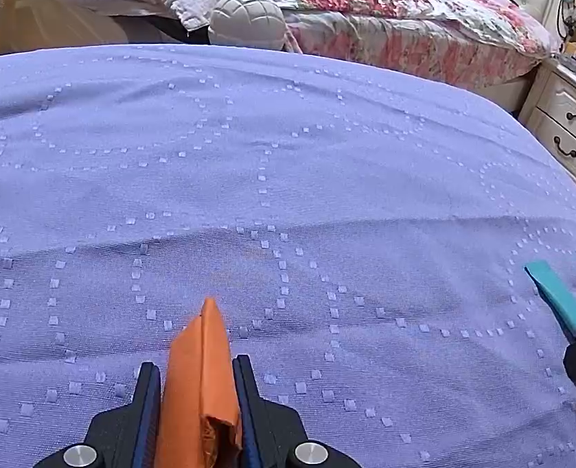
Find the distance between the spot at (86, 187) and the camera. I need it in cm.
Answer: 16.8cm
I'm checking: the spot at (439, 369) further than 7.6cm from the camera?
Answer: yep
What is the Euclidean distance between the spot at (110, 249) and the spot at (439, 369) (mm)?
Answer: 130mm
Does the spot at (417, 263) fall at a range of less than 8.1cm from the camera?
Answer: nope
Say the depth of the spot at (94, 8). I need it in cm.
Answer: 63.2cm
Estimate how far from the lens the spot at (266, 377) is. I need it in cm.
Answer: 12.6cm
